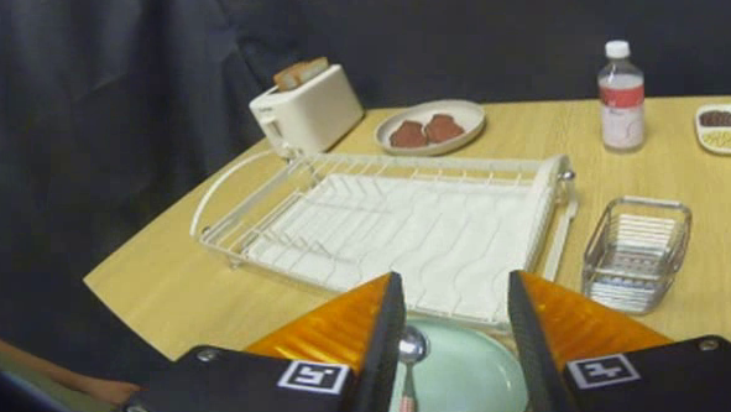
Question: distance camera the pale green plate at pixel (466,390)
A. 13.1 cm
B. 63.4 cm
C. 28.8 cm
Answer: C

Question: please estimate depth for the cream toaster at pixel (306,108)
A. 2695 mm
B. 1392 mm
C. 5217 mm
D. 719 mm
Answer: D

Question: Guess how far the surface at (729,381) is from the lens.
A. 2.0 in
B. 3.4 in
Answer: A

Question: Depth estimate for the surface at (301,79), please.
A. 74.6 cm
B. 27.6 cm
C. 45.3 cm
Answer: A

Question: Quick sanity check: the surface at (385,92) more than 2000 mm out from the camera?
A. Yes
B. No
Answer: B

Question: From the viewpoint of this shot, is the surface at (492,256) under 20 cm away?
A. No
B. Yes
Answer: A

